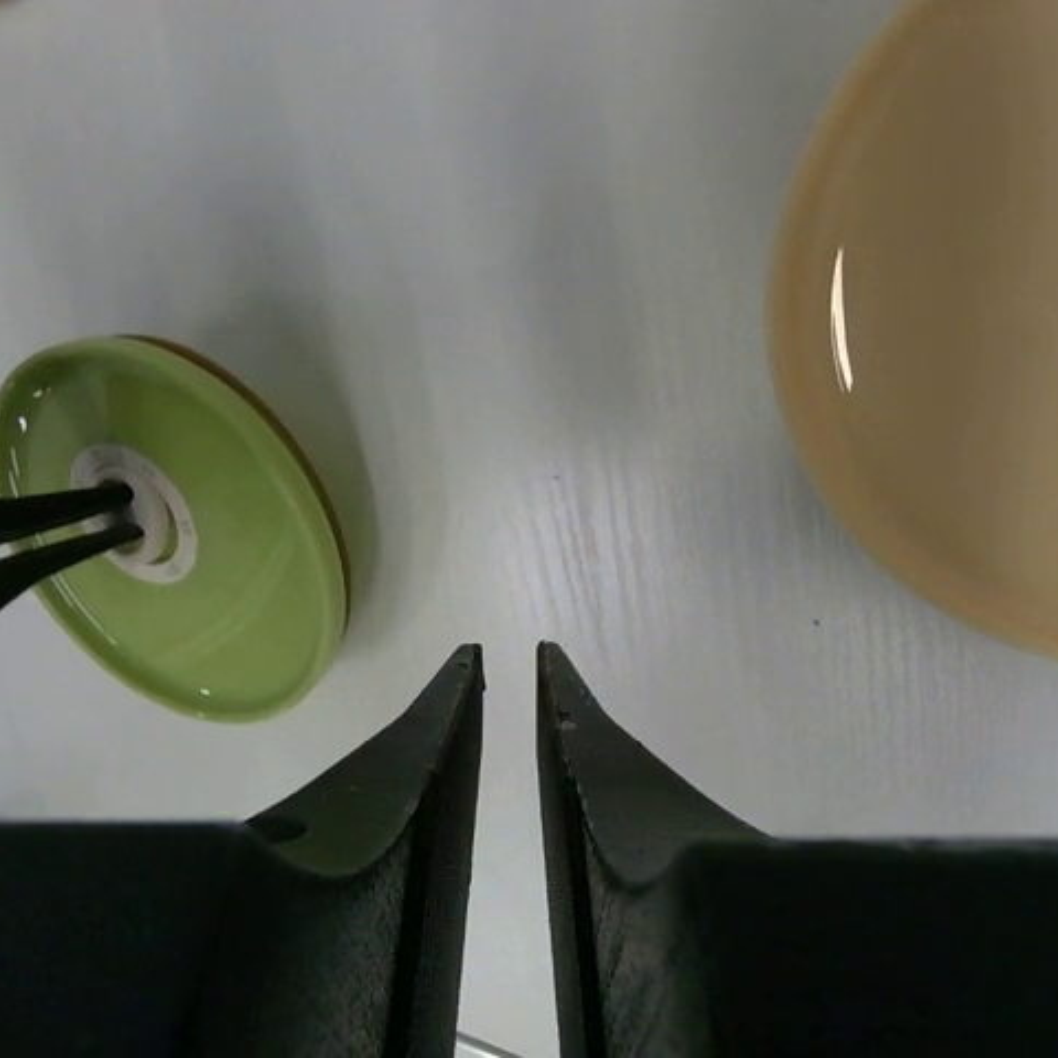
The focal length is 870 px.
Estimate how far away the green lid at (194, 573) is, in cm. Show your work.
Physical size ≈ 11.2 cm
Edges: (79, 342), (266, 715)
Size in pixels = √((266 − 79)² + (715 − 342)²) = 417 px
Distance = focal length × physical size / size in pixels = 870 × 11.2 / 417 = 23.4 cm
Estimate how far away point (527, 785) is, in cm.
23.3
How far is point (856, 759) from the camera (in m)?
0.178
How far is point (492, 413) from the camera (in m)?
0.203
